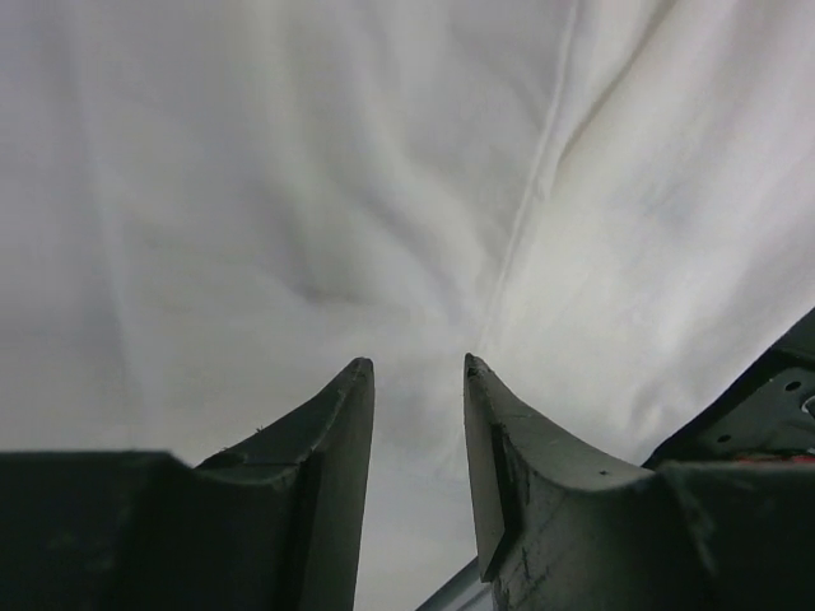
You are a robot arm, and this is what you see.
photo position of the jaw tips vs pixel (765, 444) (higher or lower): higher
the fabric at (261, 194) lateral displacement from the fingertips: 45 mm to the left
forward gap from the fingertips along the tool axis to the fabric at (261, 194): 34 mm
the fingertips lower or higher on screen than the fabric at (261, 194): lower
